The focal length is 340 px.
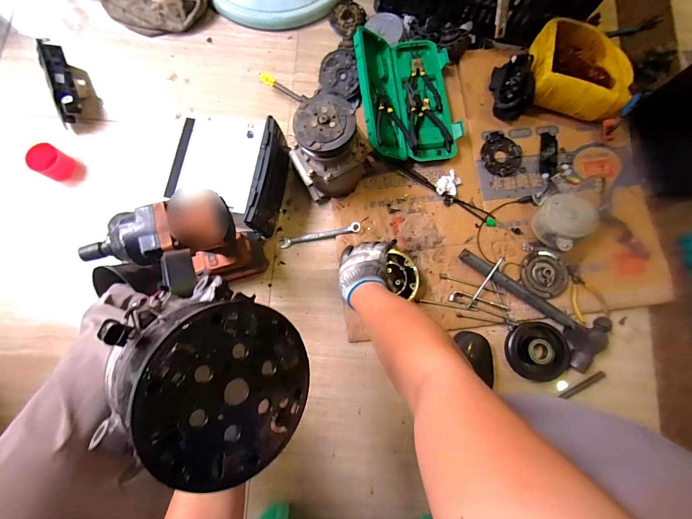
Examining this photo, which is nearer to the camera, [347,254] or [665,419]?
[347,254]

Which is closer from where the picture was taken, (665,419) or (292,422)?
(292,422)

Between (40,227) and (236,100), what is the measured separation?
1.618 feet

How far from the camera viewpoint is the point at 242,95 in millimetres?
776

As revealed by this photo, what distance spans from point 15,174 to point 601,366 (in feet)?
4.268

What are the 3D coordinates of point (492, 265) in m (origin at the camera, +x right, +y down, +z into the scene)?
(0.298, 0.012, 0.682)

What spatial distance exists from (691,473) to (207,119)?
77.2 cm

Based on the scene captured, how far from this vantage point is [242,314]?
221mm

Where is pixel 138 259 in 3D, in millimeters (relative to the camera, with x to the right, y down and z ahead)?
(-261, 0, 422)

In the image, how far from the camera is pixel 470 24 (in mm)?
785

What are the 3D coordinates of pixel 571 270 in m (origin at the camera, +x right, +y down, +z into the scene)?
(0.478, 0.024, 0.710)

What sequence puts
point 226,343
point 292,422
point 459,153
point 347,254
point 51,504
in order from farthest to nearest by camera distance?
point 459,153 → point 347,254 → point 51,504 → point 292,422 → point 226,343

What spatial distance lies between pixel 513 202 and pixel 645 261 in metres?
0.291

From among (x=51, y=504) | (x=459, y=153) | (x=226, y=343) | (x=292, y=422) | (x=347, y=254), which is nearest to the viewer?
(x=226, y=343)

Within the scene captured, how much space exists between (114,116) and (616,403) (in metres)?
1.271

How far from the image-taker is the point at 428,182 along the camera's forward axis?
2.408ft

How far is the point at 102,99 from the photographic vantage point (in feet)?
2.517

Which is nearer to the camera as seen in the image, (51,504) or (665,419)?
(51,504)

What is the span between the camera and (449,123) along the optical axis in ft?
2.415

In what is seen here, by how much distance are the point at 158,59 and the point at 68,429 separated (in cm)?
81.1

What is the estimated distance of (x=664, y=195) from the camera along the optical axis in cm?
75.9

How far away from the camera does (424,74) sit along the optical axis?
76.1cm

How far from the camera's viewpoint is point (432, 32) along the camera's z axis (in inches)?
30.51
